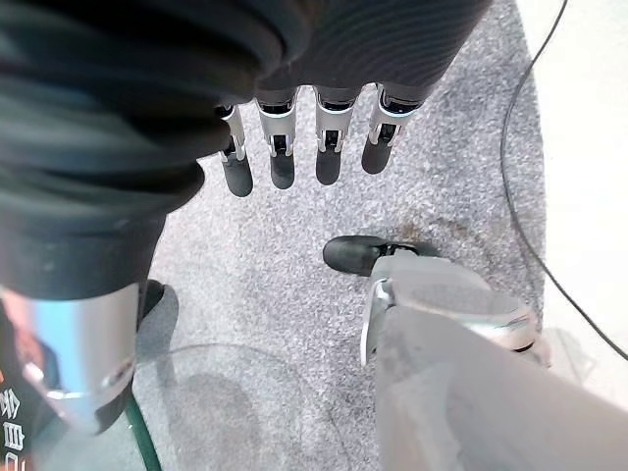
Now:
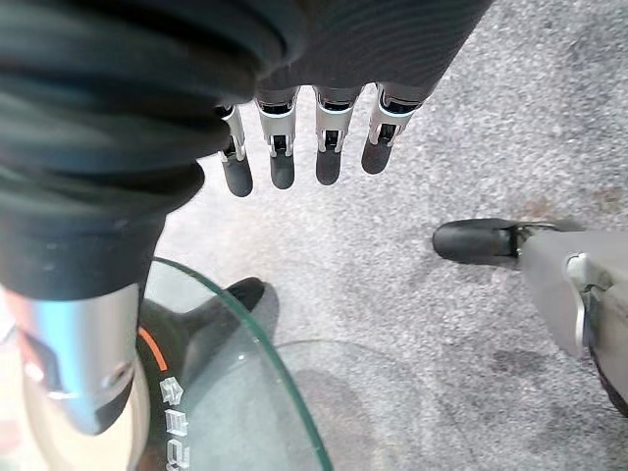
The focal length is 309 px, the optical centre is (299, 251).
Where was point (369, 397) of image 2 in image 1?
[259, 398]
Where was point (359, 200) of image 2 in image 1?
[264, 209]
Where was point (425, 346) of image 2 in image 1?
[311, 349]
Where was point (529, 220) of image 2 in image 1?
[399, 240]
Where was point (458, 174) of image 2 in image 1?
[349, 194]
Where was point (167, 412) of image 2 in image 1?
[5, 425]
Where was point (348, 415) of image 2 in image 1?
[238, 416]
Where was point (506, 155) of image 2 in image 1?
[387, 182]
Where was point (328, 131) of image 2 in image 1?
on the gripper
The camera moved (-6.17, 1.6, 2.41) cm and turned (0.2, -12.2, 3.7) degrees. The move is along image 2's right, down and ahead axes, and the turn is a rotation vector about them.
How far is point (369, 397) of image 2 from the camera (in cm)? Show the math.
In image 1: (259, 398)
Lens distortion: small
With the camera's turn undone = (259, 398) rotated by (-0.2, 12.2, -3.7) degrees = (335, 399)
Shift in x = 335 - 369 = -34 px
Pixels from centre = 335 - 299 = 36 px
Depth = (focal length × move right - pixels from centre × move ahead) / shift = (309 × (-6.17) - 36 × 2.41) / (-34) = (-1906.53 - 86.76) / (-34) = -1993.29 / (-34) = 58.6 cm
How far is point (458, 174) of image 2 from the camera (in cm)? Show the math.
In image 1: (349, 194)
Lens distortion: small
With the camera's turn undone = (349, 194) rotated by (-0.2, 12.2, -3.7) degrees = (416, 186)
Shift in x = 416 - 458 = -42 px
Pixels from centre = 416 - 299 = 117 px
Depth = (focal length × move right - pixels from centre × move ahead) / shift = (309 × (-6.17) - 117 × 2.41) / (-42) = (-1906.53 - 281.97) / (-42) = -2188.5 / (-42) = 52.1 cm
